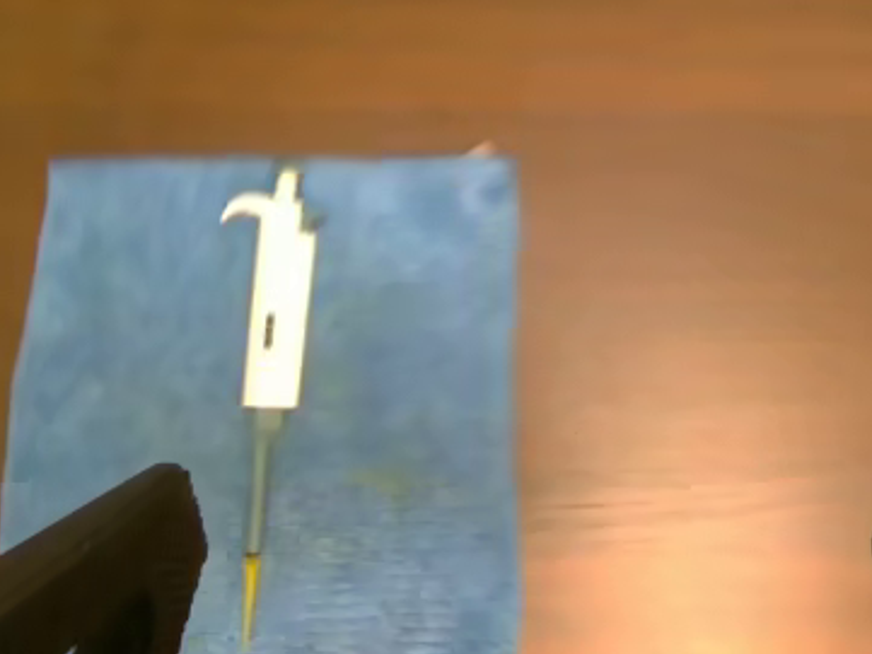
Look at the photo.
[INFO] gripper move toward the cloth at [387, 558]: Left by 94 millimeters, down by 302 millimeters, forward by 242 millimeters.
